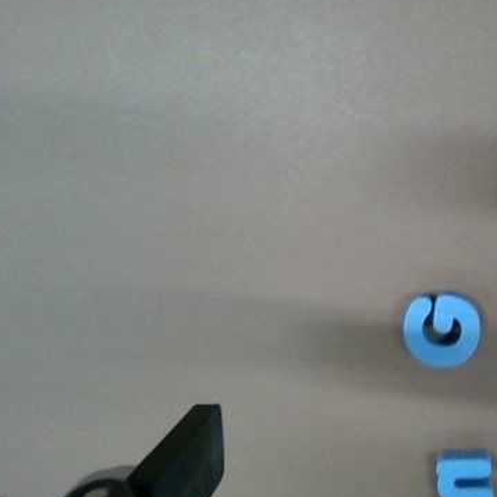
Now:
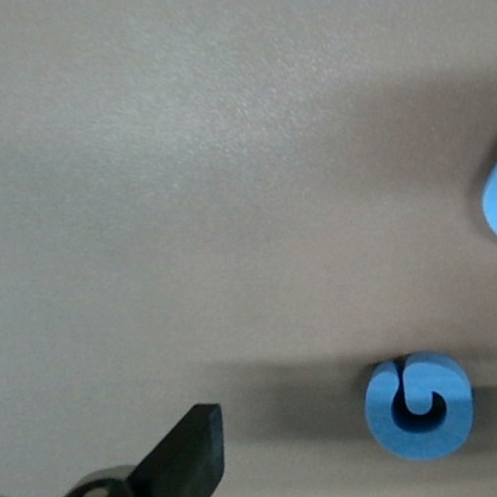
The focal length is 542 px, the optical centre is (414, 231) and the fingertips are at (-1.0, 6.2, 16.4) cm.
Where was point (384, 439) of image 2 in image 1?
[413, 346]
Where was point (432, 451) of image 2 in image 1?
[444, 360]
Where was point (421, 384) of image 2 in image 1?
[446, 311]
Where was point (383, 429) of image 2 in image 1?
[413, 339]
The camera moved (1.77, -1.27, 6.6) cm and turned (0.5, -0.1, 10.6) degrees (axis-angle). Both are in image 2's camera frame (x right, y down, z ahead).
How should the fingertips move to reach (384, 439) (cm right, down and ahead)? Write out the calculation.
In image 1: (413, 346)
Lens distortion: small
With the camera's turn undone = (413, 346) rotated by (-0.5, 0.1, -10.6) degrees = (436, 349)
Parallax in y = 349 − 439 = -90 px
Pixels from centre = 349 − 231 = 118 px
Depth = (focal length × move down − pixels from centre × move ahead) ÷ parallax = (542 × (-1.27) − 118 × 6.6) ÷ (-90) = (-688.34 − 778.8) ÷ (-90) = -1467.14 ÷ (-90) = 16.3 cm
Right of the camera = (x − centre x) × depth ÷ focal length = (384 − 414) × 16.3 ÷ 542 = -0.9 cm
Down from the camera = (y − centre y) × depth ÷ focal length = (439 − 231) × 16.3 ÷ 542 = 6.3 cm
From the fingertips = (right, down, depth) − fingertips = (-0.9, 6.3, 16.3) − (-1.0, 6.2, 16.4) = (0.1, 0.1, -0.1) cm
Between the fingers? yes
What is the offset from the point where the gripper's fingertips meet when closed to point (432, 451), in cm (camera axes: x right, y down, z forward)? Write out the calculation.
In image 1: (444, 360)
Lens distortion: small
With the camera's turn undone = (444, 360) rotated by (-0.5, 0.1, -10.6) degrees = (469, 357)
Parallax in y = 357 − 451 = -94 px
Pixels from centre = 357 − 231 = 126 px
Depth = (focal length × move down − pixels from centre × move ahead) ÷ parallax = (542 × (-1.27) − 126 × 6.6) ÷ (-94) = (-688.34 − 831.6) ÷ (-94) = -1519.94 ÷ (-94) = 16.2 cm
Right of the camera = (x − centre x) × depth ÷ focal length = (432 − 414) × 16.2 ÷ 542 = 0.5 cm
Down from the camera = (y − centre y) × depth ÷ focal length = (451 − 231) × 16.2 ÷ 542 = 6.6 cm
From the fingertips = (right, down, depth) − fingertips = (0.5, 6.6, 16.2) − (-1.0, 6.2, 16.4) = (1.5, 0.4, -0.2) cm
Between the fingers? yes
